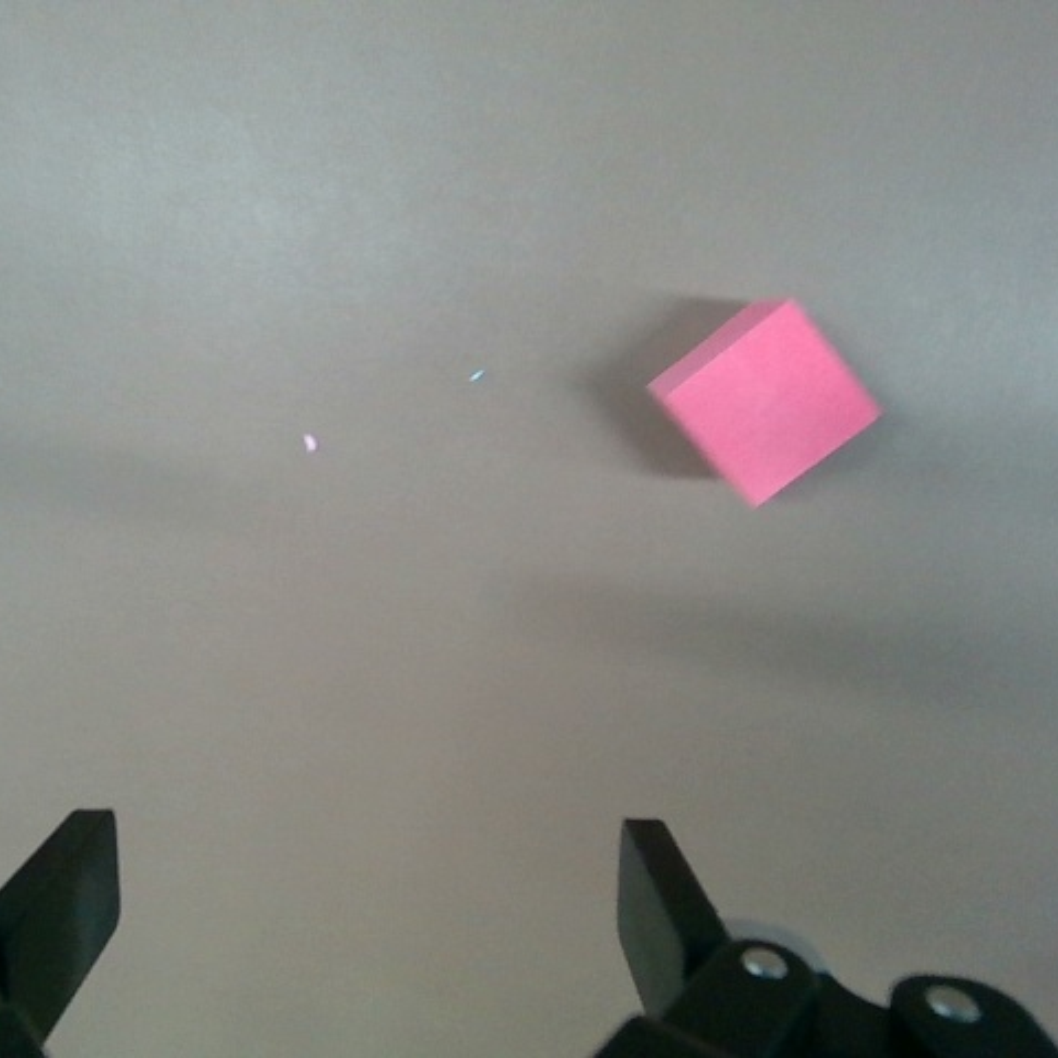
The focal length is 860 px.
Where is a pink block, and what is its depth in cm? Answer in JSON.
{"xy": [761, 395], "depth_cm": 34.3}
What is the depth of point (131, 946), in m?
0.532
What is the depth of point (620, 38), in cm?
36.7
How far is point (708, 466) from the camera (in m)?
0.408
